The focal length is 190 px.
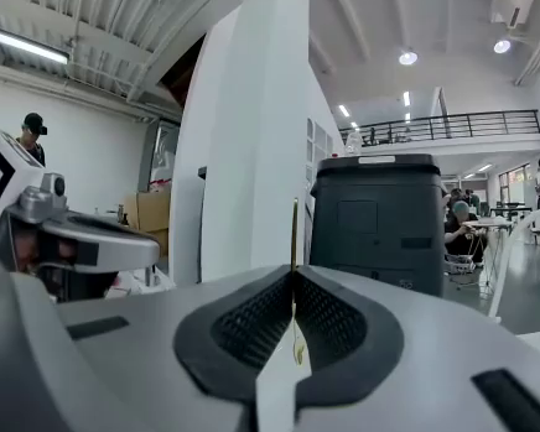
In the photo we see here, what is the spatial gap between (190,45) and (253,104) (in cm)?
192.0

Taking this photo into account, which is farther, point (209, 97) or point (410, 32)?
point (410, 32)

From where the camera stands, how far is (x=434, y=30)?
2.034 m

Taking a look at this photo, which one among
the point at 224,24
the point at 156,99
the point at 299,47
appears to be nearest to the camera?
the point at 299,47

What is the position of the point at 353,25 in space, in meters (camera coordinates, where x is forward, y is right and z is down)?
(2.784, 1.937, -4.623)

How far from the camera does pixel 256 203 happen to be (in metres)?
0.427

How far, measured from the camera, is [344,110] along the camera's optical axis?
533.4 centimetres

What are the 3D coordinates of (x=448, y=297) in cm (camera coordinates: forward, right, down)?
(122.6, 156.1, 84.2)

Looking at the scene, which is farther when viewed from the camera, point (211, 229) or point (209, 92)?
point (209, 92)

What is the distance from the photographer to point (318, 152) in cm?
215.2

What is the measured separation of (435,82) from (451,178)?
305.0 centimetres

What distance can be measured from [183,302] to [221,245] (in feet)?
1.453

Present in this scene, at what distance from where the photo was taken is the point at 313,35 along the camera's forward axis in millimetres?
3392

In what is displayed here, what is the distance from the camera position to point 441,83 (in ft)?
10.202

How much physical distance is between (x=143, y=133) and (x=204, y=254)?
3935mm

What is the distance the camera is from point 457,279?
143.5 centimetres

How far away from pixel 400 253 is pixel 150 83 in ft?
11.005

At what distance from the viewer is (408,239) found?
568 millimetres

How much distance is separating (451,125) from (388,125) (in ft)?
6.452

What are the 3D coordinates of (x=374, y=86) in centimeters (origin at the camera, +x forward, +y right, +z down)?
(425.1, 317.6, -393.0)

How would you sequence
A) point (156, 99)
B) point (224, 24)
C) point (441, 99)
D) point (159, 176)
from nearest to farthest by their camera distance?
point (224, 24), point (159, 176), point (156, 99), point (441, 99)

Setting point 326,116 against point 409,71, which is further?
point 409,71

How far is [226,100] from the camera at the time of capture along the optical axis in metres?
0.486
